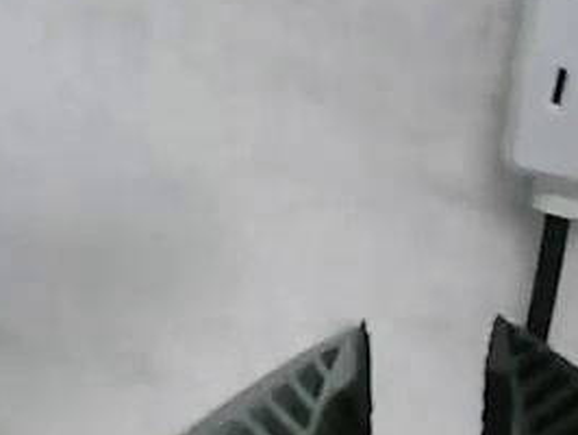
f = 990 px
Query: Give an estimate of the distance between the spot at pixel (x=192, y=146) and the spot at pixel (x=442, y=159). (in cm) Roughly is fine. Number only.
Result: 5
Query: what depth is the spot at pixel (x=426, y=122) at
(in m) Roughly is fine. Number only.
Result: 0.19
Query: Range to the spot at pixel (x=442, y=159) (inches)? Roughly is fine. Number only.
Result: 7
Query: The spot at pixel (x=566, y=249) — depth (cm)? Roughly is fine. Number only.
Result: 19
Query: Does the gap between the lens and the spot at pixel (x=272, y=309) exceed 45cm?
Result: no
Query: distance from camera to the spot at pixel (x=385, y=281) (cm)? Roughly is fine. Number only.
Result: 20
